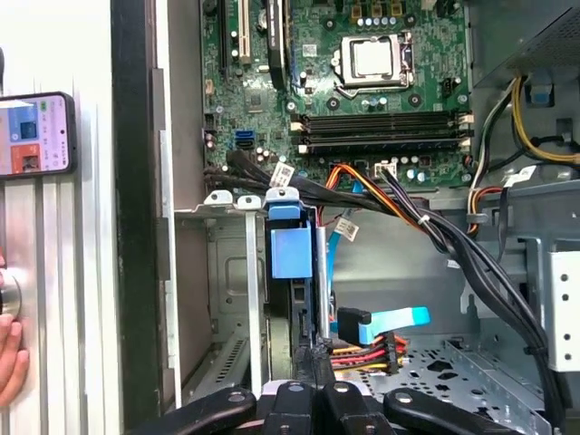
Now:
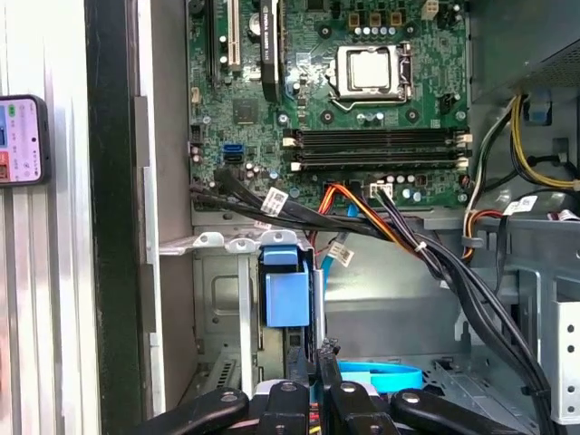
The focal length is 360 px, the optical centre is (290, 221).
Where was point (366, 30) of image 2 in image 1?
[368, 21]
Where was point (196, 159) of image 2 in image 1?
[210, 145]
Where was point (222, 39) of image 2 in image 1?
[233, 34]
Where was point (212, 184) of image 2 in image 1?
[225, 168]
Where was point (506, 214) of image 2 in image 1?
[506, 186]
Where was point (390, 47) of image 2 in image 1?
[391, 36]
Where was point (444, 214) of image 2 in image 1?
[449, 195]
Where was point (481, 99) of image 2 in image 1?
[482, 82]
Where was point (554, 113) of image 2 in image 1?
[556, 95]
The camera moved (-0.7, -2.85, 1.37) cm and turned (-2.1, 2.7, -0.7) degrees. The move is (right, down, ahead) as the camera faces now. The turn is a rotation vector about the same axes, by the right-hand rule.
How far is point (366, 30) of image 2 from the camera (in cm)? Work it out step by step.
In image 1: (368, 21)
Lens distortion: small
Without the rotation = (368, 21) rotated by (2.1, -2.7, 0.7) degrees = (354, 6)
Shift in y = 6 - 30 = -24 px
Pixels from centre = 6 - 221 = -215 px
Depth = (focal length · move down - pixels from centre · move ahead) / shift = (360 · (-2.85) - (-215) · 1.37) / (-24) = (-1026 - (-294.55)) / (-24) = -731.45 / (-24) = 30.5 cm
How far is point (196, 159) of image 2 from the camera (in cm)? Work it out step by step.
In image 1: (210, 145)
Lens distortion: small
Without the rotation = (210, 145) rotated by (2.1, -2.7, 0.7) degrees = (192, 129)
Shift in y = 129 - 159 = -30 px
Pixels from centre = 129 - 221 = -92 px
Depth = (focal length · move down - pixels from centre · move ahead) / shift = (360 · (-2.85) - (-92) · 1.37) / (-30) = (-1026 - (-126.04)) / (-30) = -899.96 / (-30) = 30.0 cm
